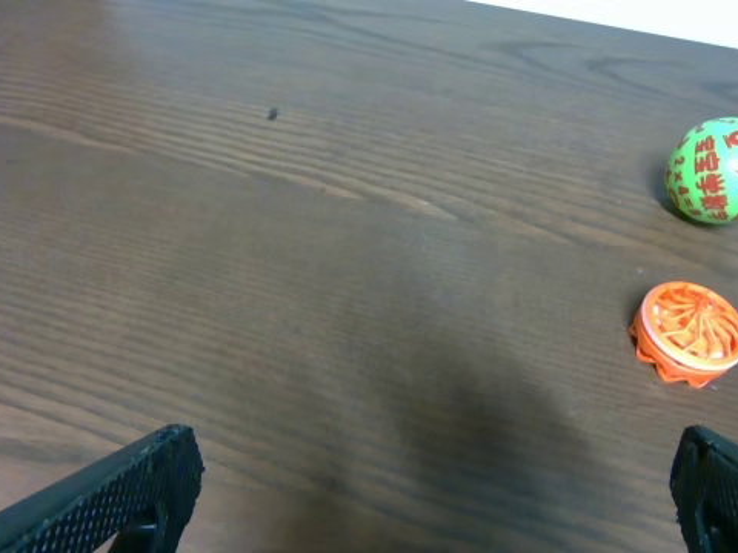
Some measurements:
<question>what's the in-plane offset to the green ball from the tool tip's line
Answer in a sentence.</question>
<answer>Move 17.2 centimeters right and 0.4 centimeters up to align with the green ball.</answer>
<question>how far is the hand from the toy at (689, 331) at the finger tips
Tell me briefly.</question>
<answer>roughly 19.5 centimeters</answer>
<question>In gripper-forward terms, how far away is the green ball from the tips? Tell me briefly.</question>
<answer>21.5 centimeters from the fingertips.</answer>
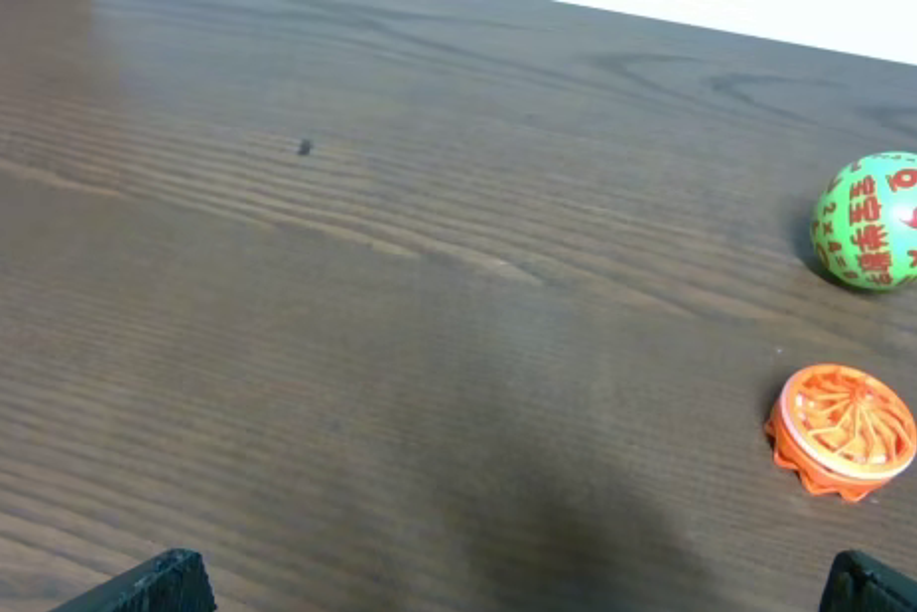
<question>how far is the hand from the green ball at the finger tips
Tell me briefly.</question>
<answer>roughly 27.5 centimeters</answer>
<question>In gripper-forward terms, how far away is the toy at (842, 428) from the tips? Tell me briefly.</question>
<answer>13.6 centimeters from the fingertips.</answer>
